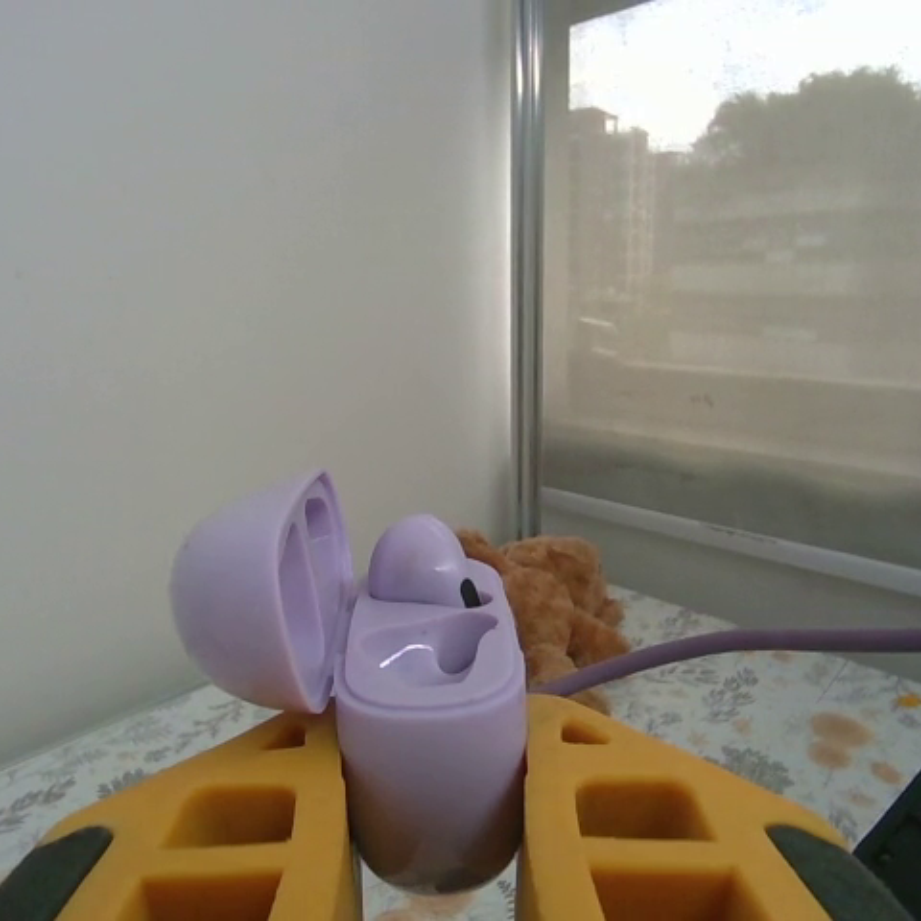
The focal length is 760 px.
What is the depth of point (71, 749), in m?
0.628
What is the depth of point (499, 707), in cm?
7.5
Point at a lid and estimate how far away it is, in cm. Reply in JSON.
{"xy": [261, 584], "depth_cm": 7.7}
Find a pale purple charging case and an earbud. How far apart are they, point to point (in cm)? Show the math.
Pale purple charging case: at (423, 680), depth ≈ 8.6 cm
Earbud: at (419, 565), depth ≈ 10.1 cm
Gap across the image ≈ 1.1 cm
Depth gap = 10.1 - 8.6 = 1.5 cm
Distance = √(gap across the image² + depth gap²) = √(1.1² + 1.5²) = 1.9 cm
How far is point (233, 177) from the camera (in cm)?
71.5
